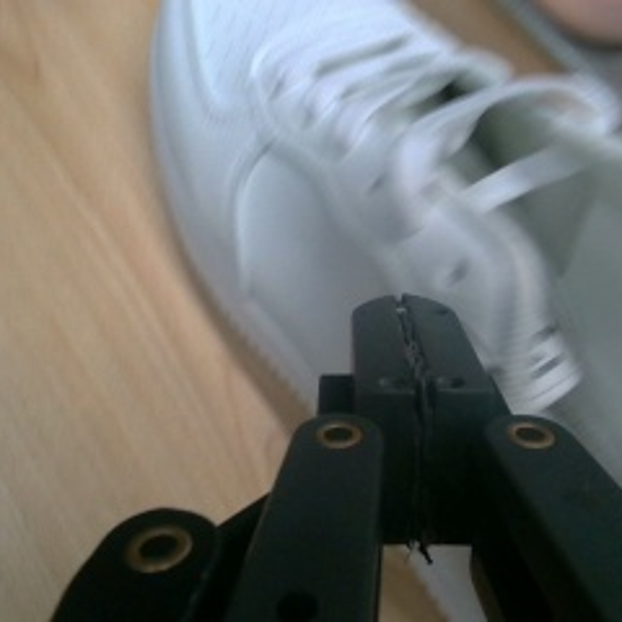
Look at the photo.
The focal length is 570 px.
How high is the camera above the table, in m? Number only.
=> 0.189
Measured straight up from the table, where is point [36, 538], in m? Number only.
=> 0.000
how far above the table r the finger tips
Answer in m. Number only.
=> 0.084
